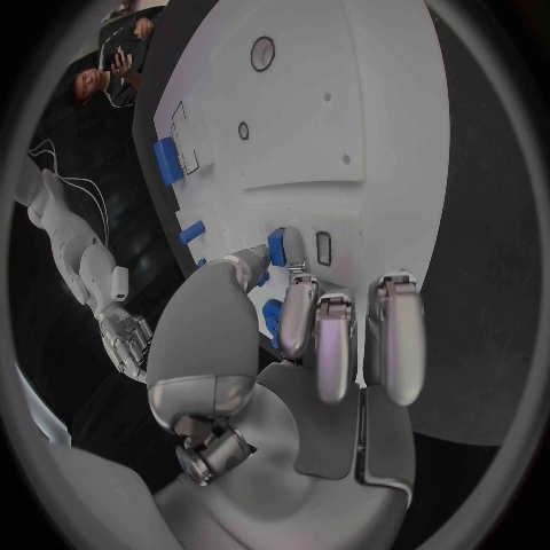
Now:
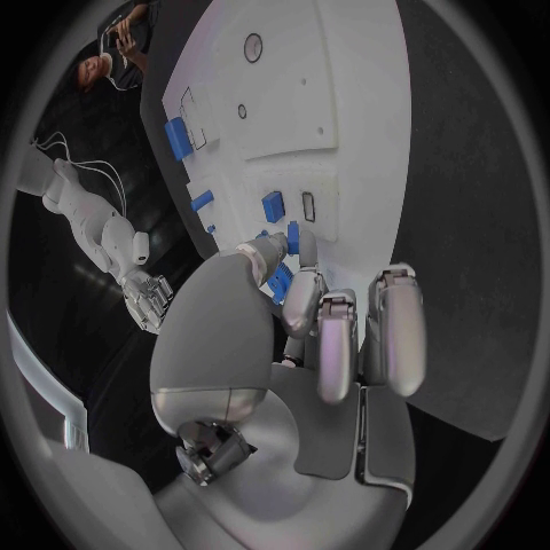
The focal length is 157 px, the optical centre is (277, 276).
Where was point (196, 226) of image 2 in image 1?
[186, 258]
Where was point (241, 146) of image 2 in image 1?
[240, 172]
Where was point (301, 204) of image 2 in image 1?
[315, 245]
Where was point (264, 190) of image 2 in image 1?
[267, 226]
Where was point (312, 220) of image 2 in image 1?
[327, 264]
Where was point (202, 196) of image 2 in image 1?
[192, 227]
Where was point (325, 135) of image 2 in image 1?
[352, 165]
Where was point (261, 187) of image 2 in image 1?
[264, 221]
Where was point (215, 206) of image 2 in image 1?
[208, 240]
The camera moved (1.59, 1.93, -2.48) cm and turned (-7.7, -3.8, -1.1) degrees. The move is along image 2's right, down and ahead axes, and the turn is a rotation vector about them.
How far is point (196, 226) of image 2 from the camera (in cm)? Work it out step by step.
Match in image 1: (186, 258)
Lens distortion: too large to triangulate
Estimated depth ≈ 45.1 cm
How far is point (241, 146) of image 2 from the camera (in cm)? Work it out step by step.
Match in image 1: (240, 172)
Lens distortion: too large to triangulate
Estimated depth ≈ 14.7 cm
